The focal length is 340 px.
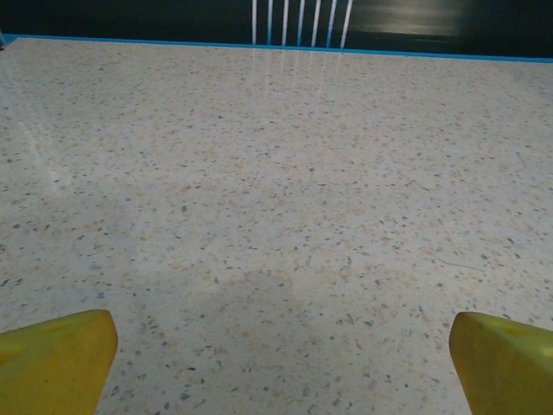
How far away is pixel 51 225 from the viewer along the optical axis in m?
0.203

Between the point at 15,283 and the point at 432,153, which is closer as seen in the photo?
the point at 15,283

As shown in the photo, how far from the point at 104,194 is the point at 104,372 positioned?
0.158 m

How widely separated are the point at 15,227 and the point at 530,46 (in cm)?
58.5

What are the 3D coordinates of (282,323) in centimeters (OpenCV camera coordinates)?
(0.3, 5.9, 17.0)

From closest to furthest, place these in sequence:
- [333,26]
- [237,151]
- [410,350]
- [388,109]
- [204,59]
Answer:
[410,350]
[237,151]
[388,109]
[204,59]
[333,26]

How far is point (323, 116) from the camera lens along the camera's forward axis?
0.298 meters

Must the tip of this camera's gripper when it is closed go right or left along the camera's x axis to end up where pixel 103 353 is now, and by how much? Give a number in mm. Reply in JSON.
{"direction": "left", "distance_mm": 47}

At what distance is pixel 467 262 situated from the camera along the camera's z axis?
202mm

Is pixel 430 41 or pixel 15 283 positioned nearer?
pixel 15 283

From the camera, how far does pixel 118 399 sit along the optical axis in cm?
14.4

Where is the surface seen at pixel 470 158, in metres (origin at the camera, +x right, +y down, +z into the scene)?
(0.156, -0.039, 0.269)

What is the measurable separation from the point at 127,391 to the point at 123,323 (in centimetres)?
3.2

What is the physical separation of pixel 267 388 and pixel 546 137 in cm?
31.9

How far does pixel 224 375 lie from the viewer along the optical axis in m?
0.153

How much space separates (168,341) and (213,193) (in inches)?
3.94

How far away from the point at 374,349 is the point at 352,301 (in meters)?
0.026

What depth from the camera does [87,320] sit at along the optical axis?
83 millimetres

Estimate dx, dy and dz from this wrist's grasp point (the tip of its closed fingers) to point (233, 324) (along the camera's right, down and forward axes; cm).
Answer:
(-2.3, 2.5, 7.5)

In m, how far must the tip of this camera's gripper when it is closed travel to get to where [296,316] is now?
0.084

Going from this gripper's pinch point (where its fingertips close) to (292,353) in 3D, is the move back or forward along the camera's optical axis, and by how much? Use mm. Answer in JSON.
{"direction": "forward", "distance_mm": 68}

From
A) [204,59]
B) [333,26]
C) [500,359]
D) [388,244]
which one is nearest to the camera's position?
[500,359]

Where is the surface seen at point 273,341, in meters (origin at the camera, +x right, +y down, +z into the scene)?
(-0.001, 0.066, 0.164)

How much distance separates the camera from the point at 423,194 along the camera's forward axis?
23.9 cm

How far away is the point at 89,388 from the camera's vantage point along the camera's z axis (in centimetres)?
8.3

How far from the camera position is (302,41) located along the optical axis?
0.418 m

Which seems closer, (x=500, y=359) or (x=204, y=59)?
(x=500, y=359)
